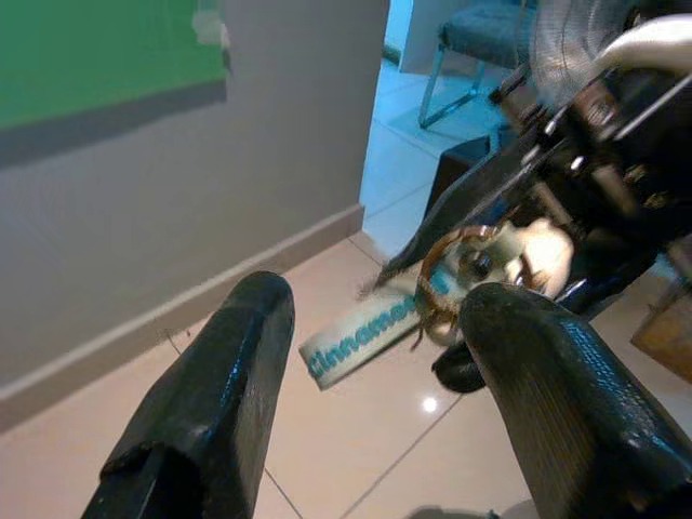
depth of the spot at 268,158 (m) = 0.836
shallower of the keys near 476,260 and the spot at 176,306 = keys near 476,260
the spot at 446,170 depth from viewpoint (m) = 1.050
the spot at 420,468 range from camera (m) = 0.843
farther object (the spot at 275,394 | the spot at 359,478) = spot at 359,478
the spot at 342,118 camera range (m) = 0.910
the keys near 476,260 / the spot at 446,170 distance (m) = 0.983
